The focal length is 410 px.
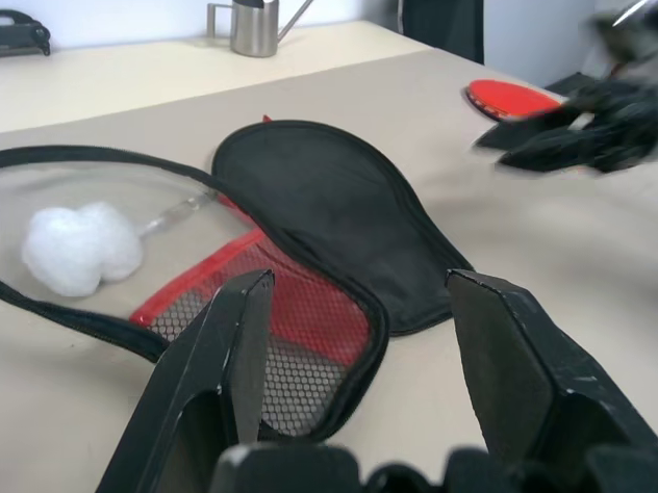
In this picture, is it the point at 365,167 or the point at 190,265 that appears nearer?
the point at 190,265

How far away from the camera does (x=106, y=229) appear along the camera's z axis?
0.810 feet

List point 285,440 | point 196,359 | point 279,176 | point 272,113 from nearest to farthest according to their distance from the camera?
point 196,359 < point 285,440 < point 279,176 < point 272,113

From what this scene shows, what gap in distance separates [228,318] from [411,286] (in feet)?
0.767

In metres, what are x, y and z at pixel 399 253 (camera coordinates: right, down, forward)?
(0.053, 0.005, 0.317)

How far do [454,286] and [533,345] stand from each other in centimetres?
3.7

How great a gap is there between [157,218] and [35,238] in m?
0.098

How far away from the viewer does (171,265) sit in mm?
281

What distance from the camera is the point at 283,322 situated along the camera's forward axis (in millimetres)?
253

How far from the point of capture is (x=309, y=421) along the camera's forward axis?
0.684 ft

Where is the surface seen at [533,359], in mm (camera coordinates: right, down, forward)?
(33, 18, 66)

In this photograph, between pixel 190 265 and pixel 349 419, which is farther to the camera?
pixel 190 265

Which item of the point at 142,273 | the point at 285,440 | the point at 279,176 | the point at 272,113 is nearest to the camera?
the point at 285,440

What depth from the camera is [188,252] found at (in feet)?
0.967

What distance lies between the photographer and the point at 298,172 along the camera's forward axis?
39.4 centimetres

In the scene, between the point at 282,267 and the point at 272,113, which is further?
the point at 272,113

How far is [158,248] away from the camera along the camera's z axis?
292 millimetres

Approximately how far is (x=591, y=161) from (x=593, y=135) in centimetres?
2.3

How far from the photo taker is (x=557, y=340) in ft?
0.225

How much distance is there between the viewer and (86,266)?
0.777 feet

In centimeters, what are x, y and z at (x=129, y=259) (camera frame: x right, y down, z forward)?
(-12.8, 0.8, 26.1)

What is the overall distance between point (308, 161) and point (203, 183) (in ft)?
0.388

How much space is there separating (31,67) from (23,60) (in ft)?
0.070
